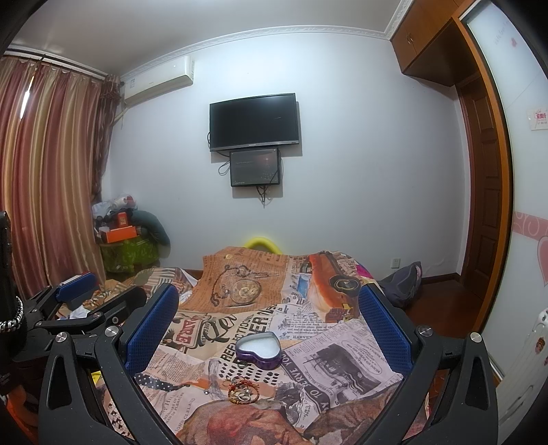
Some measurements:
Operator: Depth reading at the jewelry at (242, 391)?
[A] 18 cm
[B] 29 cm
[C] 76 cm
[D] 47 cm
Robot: B
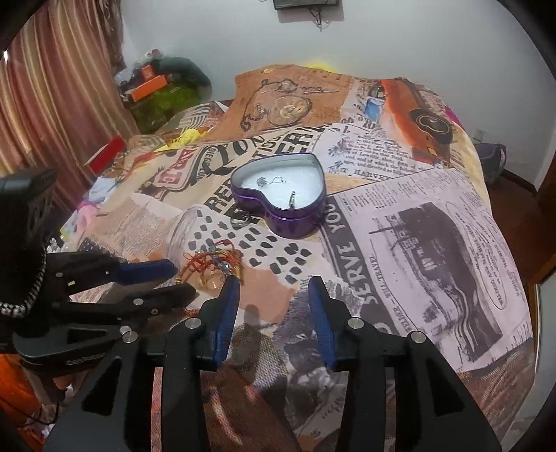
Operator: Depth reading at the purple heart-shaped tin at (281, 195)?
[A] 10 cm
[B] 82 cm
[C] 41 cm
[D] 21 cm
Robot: D
